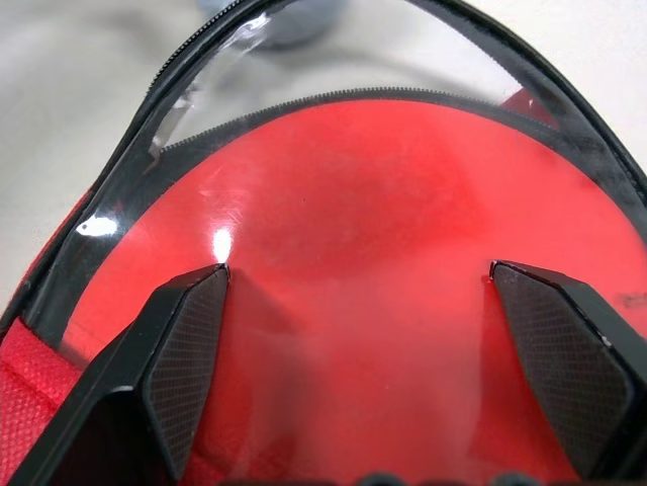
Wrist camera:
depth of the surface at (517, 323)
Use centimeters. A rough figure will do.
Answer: 9 cm
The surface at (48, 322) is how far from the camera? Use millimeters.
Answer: 88 mm
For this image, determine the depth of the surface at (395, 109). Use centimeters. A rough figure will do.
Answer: 12 cm
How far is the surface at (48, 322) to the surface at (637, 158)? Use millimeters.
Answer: 171 mm
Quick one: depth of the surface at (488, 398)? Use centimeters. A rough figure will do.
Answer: 9 cm
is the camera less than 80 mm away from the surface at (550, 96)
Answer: no
